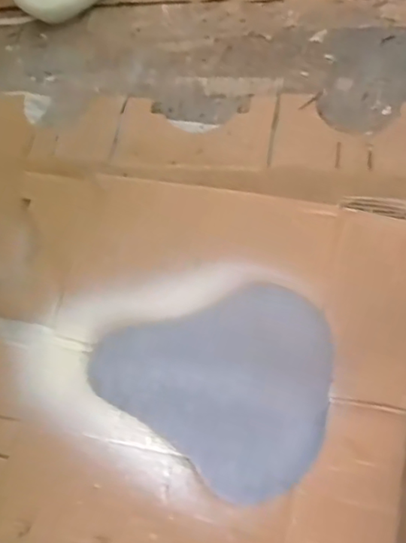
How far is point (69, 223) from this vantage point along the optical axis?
834 mm

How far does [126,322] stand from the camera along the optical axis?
74.6cm

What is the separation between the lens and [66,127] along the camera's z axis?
0.924m

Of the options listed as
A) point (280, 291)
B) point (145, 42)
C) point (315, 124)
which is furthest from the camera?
point (145, 42)

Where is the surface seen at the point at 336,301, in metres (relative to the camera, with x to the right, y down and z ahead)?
(0.173, 0.038, 0.675)

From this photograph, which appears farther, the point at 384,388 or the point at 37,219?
the point at 37,219

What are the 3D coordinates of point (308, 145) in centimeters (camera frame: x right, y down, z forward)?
(15.5, -18.1, 76.1)

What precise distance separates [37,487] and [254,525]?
27.6 cm

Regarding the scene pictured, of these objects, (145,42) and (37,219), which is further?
(145,42)

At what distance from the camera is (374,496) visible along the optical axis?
23.85 inches

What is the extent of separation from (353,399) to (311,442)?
0.233 ft

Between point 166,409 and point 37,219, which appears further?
point 37,219

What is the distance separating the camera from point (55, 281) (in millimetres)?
817

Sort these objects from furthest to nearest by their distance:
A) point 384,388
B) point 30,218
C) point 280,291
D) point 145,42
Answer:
1. point 145,42
2. point 30,218
3. point 280,291
4. point 384,388

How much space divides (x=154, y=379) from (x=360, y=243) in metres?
0.317

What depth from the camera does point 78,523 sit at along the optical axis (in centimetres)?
69.4

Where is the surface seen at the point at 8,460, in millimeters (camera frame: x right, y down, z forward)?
(-237, 238, 750)

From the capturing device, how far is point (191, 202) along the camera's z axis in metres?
0.769

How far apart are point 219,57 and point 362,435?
635mm

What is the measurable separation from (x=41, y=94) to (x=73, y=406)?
1.765 feet

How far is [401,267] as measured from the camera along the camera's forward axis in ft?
2.171

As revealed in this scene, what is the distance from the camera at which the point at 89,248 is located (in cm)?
82.0

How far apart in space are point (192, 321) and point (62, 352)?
18.3 cm
